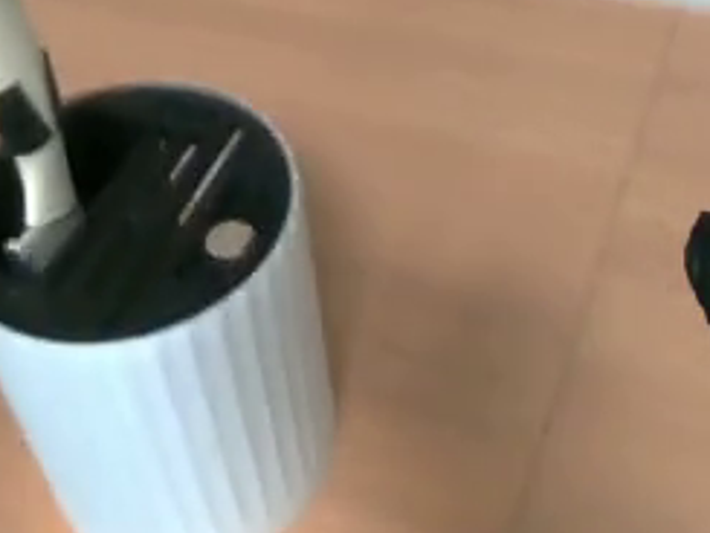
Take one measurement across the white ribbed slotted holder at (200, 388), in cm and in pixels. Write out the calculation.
Real size ~ 14.2 cm
Edges: (41, 468), (321, 329)
Size in the image = sqrt((321 - 41)**2 + (468 - 329)**2) = 313 px
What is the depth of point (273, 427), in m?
0.425
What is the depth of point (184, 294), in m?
0.358
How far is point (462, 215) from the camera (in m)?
0.643
